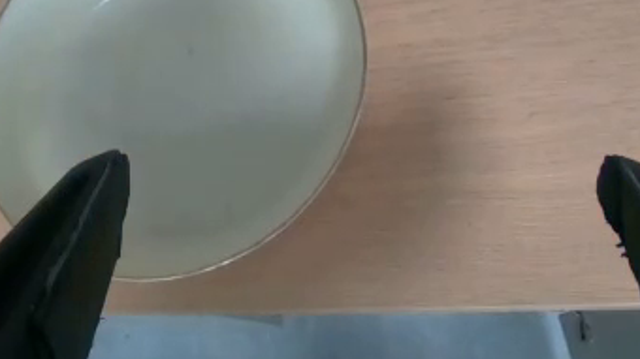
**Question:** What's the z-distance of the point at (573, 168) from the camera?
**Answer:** 18.3 cm

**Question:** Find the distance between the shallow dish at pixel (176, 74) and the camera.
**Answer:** 22.1 cm

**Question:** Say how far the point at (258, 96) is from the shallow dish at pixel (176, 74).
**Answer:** 3.3 cm

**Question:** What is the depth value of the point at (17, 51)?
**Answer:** 23.3 cm

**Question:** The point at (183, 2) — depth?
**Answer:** 23.0 cm

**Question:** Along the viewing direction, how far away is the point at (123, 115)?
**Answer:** 22.0 cm

